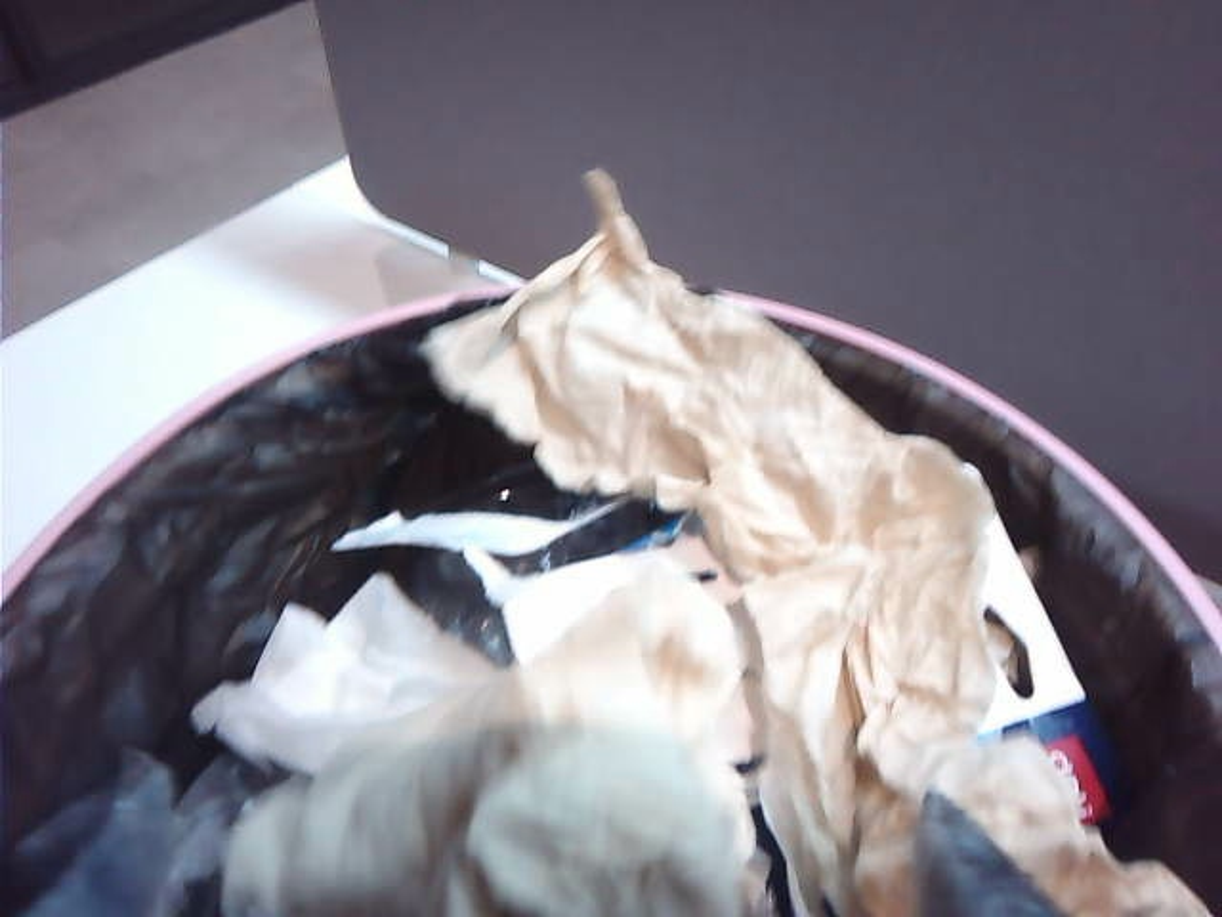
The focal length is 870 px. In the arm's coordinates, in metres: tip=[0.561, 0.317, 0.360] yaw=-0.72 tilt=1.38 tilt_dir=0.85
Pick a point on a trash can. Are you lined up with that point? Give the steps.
Trash can: at (142, 602)
Going straight down, the gripper lands: below the image
Gap right in the image ≈ -0.095 m
Gap up in the image ≈ 0.069 m
Image right, in the arm's axes = (cos(yaw), sin(yaw)) = (cos(-0.72), sin(-0.72)) = (0.752, -0.659)
Image up, in the arm's axes = (-sin(yaw), cos(yaw)) = (0.659, 0.752)
Move = gap right · image right + gap up · image up = -0.095 · (0.752, -0.659) + 0.069 · (0.659, 0.752) = (-0.026, 0.114) m
New position = tip + move = (0.561, 0.317) + (-0.026, 0.114) = (0.535, 0.431) m
Distance to move = √((-0.026)² + 0.114²) = 0.117 m
Lined up (within 0.02 m)? 0.117 ≥ 0.02, so no
